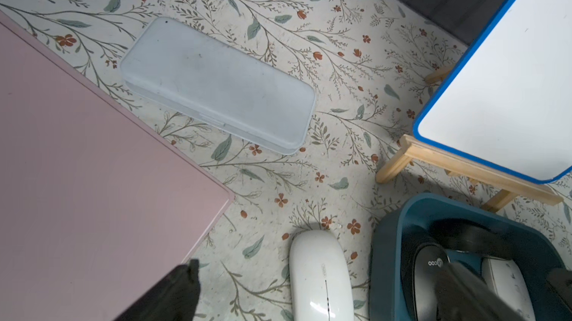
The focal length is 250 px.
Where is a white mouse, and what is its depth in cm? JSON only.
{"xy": [323, 311], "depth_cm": 23.3}
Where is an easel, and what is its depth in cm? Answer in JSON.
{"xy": [515, 187], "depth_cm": 30.0}
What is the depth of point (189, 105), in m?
0.264
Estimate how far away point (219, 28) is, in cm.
34.3
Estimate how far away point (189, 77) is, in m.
0.270
